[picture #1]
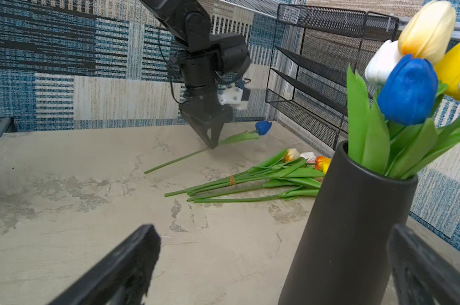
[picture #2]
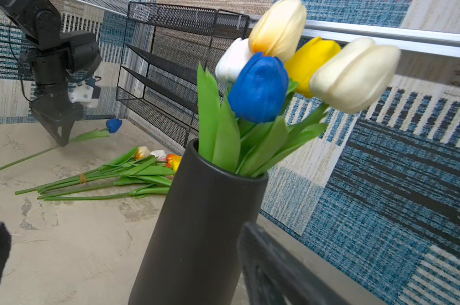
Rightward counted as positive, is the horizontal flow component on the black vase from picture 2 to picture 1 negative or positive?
positive

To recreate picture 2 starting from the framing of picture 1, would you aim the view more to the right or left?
right

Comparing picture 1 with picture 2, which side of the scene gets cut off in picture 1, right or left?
right

